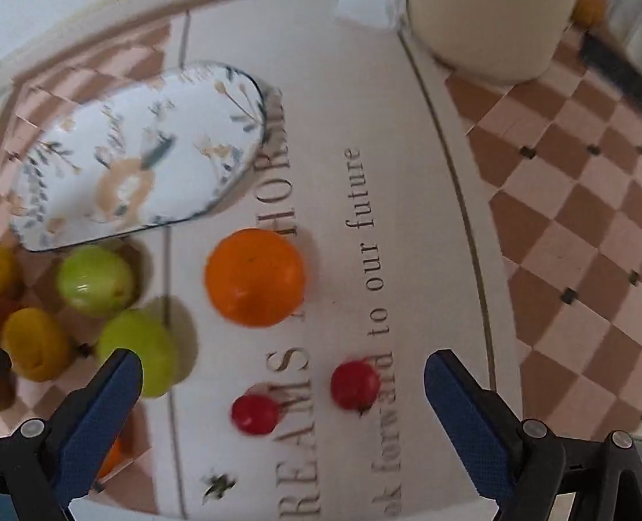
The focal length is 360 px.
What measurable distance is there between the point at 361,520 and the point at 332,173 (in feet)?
0.844

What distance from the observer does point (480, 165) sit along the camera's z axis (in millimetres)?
259

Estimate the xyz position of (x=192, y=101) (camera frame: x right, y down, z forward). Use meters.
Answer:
(-0.114, -0.145, 0.286)

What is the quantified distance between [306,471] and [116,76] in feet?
1.440

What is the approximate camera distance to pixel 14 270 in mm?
251

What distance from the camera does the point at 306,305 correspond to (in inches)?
9.59

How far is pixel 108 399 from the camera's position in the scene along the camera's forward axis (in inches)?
3.21

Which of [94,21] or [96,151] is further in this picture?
[94,21]

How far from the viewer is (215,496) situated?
211 mm

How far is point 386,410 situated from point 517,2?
31.3 centimetres

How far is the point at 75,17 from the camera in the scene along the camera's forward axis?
31.9cm

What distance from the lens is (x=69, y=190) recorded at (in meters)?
0.280

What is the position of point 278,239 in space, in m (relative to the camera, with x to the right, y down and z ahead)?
(-0.025, -0.012, 0.216)

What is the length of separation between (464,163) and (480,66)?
0.100 meters

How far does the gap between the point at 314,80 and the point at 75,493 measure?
32.6cm

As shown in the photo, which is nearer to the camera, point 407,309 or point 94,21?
point 407,309

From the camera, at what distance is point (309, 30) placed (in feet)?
1.023

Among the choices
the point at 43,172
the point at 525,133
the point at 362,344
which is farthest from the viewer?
the point at 43,172

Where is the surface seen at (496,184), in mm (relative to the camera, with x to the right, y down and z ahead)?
(139, -58, 254)

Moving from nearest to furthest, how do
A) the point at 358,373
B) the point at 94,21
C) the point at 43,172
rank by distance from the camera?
the point at 358,373
the point at 43,172
the point at 94,21

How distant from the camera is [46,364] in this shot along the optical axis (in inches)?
8.19

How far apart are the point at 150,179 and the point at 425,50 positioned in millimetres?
283

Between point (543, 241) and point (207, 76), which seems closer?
point (543, 241)
